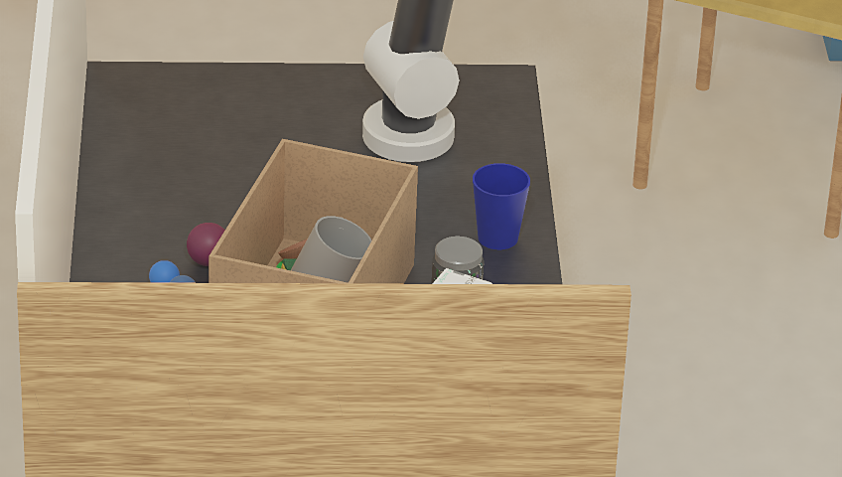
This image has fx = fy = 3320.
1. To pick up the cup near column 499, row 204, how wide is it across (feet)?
About 0.2ft across.
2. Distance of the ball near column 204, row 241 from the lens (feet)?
About 15.3ft.
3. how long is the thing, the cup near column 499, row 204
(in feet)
About 0.4ft, I think.
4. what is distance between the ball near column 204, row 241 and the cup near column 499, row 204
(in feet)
Estimated: 1.4ft.
